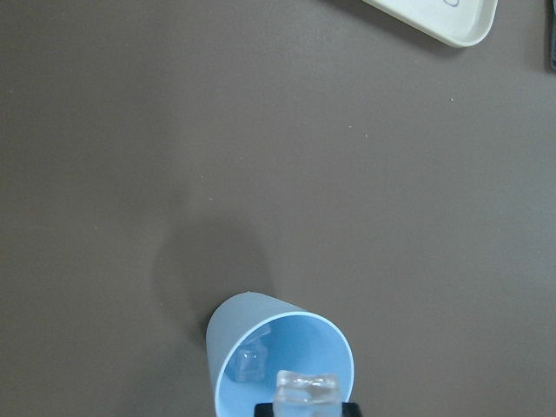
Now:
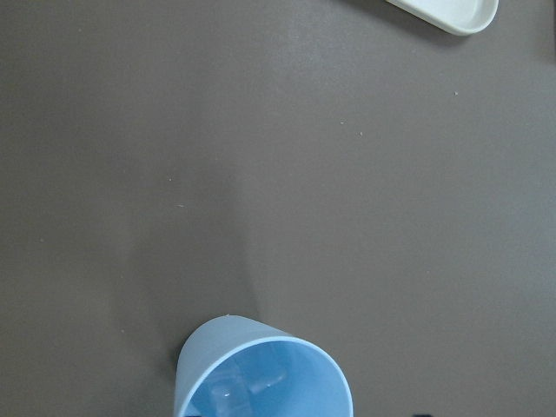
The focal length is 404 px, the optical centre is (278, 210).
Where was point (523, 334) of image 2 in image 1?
[501, 313]
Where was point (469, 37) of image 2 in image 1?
[465, 49]
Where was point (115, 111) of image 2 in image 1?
[155, 117]
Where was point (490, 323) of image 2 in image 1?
[472, 303]
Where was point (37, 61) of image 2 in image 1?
[90, 73]
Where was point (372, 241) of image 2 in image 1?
[372, 230]
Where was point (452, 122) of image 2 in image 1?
[446, 126]
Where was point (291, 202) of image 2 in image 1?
[303, 197]
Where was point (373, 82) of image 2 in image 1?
[378, 90]
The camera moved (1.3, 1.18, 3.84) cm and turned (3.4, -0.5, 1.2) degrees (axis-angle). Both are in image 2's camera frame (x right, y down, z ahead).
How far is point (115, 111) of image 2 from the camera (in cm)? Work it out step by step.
Same point in image 1: (155, 117)
Lens distortion: small
Corrected for the turn = (155, 117) rotated by (-3.4, 0.5, -1.2) degrees = (159, 145)
Shift in x = 159 - 115 = 44 px
Pixels from centre = 159 - 278 = -119 px
Depth = (focal length × move right - pixels from centre × move ahead) / shift = (404 × 1.3 - (-119) × 3.84) / 44 = (525.2 - (-456.96)) / 44 = 982.16 / 44 = 22.3 cm
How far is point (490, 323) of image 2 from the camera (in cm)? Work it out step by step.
Same point in image 1: (472, 303)
Lens distortion: small
Corrected for the turn = (472, 303) rotated by (-3.4, 0.5, -1.2) degrees = (482, 325)
Shift in x = 482 - 490 = -8 px, too small to triangulate
Depth ≈ 31.1 cm
